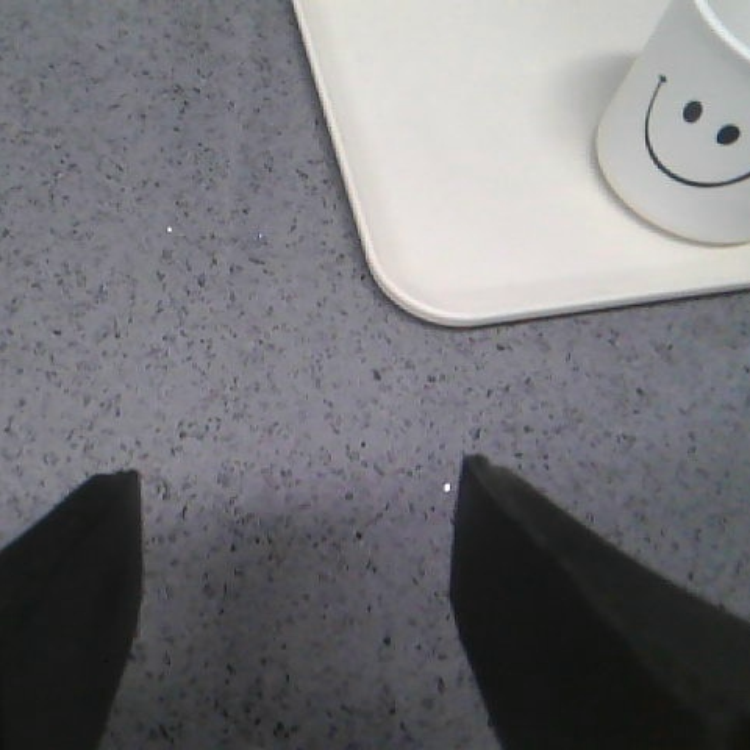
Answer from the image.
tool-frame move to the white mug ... right by 14 cm, up by 5 cm, forward by 19 cm
